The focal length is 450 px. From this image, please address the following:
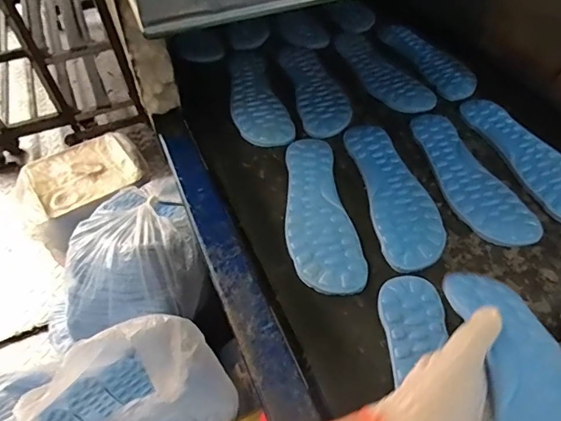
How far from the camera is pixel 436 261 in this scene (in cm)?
49.0

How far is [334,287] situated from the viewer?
474 millimetres

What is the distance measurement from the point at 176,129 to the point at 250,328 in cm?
33.0

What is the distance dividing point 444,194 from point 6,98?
1907 millimetres

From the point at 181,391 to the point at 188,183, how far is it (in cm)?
38.0

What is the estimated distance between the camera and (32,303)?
1.32 meters

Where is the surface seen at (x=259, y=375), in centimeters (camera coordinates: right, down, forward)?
(-1.8, 15.3, 41.8)

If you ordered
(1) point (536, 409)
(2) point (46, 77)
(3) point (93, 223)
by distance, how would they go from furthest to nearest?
(2) point (46, 77) > (3) point (93, 223) > (1) point (536, 409)

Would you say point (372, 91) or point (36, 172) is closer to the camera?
point (372, 91)

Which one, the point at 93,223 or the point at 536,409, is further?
the point at 93,223

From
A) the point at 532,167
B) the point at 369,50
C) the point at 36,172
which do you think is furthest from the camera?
the point at 36,172

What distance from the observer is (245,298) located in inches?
18.77

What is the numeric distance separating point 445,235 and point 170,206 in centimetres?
66.0

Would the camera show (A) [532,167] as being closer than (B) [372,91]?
Yes

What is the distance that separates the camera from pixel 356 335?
443mm

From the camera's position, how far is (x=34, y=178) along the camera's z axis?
1164mm

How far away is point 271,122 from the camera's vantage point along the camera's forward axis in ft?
2.20

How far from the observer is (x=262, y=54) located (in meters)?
0.84

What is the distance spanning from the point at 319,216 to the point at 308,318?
0.442 ft

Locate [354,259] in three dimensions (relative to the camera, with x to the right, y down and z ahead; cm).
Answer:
(8.3, 5.5, 49.2)

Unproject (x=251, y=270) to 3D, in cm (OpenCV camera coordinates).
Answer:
(-3.1, 6.7, 50.2)

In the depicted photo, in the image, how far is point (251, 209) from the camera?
0.56 meters

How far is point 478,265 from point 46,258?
1.27 meters
